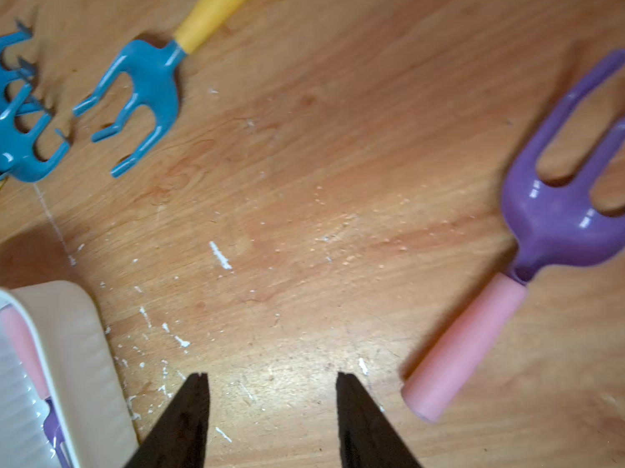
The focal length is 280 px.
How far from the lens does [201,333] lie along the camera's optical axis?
245 millimetres

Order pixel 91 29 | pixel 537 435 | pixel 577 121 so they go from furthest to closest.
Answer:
1. pixel 91 29
2. pixel 537 435
3. pixel 577 121

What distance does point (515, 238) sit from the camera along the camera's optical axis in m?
0.196

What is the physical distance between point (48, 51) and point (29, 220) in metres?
0.163

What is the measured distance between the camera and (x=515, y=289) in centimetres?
18.3

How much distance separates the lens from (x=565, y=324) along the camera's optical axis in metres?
0.197

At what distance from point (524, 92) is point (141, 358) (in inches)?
14.31

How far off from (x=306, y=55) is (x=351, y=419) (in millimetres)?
209

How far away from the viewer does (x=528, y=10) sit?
180 millimetres

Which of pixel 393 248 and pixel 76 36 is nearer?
pixel 393 248

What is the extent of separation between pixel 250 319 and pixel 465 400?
16.8 centimetres

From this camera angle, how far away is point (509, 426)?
210mm

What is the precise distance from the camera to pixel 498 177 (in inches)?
7.62

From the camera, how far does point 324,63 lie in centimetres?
20.2

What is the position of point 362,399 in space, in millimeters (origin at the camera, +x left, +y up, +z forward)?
(-14, -45, 83)

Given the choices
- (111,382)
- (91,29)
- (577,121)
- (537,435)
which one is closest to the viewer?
(577,121)

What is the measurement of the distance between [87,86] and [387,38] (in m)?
0.264

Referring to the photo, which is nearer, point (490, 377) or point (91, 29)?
point (490, 377)

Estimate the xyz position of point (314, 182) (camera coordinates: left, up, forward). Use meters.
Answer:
(0.000, 0.036, 0.213)

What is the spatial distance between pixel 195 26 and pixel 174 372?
278 millimetres

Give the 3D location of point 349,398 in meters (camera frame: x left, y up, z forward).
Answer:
(-0.011, -0.047, 0.087)

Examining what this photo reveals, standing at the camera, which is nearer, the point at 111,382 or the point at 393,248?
the point at 393,248

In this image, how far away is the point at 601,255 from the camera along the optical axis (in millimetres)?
183
